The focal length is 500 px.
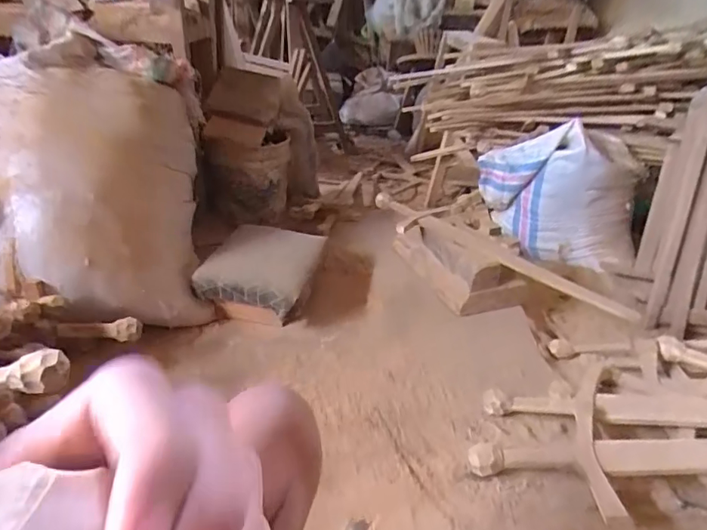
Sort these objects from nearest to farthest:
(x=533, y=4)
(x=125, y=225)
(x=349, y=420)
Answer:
(x=349, y=420)
(x=125, y=225)
(x=533, y=4)

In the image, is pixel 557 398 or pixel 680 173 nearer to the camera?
pixel 557 398

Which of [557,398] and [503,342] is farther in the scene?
[503,342]

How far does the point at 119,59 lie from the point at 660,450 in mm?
1660

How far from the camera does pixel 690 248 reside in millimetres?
1441

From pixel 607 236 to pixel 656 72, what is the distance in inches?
21.85

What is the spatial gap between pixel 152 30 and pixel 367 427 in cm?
150.5

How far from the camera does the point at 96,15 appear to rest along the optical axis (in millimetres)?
1624

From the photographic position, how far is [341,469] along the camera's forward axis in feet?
3.367

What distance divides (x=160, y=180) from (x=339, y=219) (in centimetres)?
83.8

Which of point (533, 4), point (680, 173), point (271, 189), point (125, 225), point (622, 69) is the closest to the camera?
point (125, 225)

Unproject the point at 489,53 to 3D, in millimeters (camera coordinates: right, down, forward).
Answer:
(469, -731, 1719)

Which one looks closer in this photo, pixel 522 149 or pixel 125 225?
pixel 125 225

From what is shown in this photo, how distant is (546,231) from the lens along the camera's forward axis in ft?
5.936

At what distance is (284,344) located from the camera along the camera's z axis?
4.637ft

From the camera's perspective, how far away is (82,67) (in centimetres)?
134.8

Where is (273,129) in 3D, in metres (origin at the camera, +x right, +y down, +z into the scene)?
(-0.300, -0.505, 1.850)

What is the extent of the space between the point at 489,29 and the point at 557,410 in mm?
2180

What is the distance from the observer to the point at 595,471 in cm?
87.7

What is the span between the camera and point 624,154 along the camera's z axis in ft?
5.608

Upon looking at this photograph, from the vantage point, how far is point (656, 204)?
5.297 feet

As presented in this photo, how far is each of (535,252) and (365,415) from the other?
111.8 cm

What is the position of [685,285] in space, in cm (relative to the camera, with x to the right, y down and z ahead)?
(97.8, 5.9, 146.3)
